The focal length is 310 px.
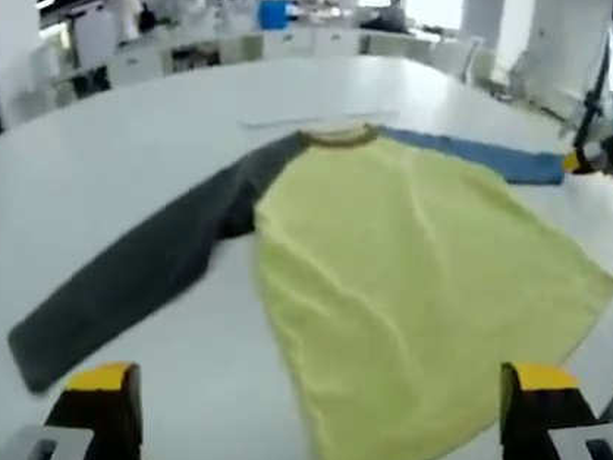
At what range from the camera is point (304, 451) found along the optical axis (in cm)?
15.1

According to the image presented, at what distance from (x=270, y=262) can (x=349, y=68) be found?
2.708 feet

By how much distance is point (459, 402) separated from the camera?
0.554 feet

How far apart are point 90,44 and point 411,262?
96.65 inches

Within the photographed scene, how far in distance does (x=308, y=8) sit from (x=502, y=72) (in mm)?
3459

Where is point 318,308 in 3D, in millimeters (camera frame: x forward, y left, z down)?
(231, -9, 59)

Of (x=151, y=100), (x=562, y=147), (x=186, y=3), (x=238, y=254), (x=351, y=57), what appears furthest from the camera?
(x=186, y=3)

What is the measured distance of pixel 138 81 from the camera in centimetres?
183.2

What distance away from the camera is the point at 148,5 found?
4.02m

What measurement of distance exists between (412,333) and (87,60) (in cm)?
252.1

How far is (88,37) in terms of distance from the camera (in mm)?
1465

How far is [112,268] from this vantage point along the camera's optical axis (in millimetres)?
255

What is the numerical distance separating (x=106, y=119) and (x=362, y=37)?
8.531 feet

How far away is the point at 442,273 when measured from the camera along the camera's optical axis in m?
0.26

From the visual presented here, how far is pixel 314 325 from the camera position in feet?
0.72

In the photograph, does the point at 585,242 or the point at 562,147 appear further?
the point at 562,147

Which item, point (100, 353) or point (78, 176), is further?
point (78, 176)

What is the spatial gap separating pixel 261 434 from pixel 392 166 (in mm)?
339

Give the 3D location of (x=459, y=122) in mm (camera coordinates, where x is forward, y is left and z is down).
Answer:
(557, -311, -223)

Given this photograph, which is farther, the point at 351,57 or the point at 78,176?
the point at 351,57

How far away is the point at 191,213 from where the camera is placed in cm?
31.3

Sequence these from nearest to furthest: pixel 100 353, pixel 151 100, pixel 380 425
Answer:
pixel 380 425
pixel 100 353
pixel 151 100

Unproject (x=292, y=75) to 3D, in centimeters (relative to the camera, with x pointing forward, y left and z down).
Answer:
(77.3, 4.1, -41.9)
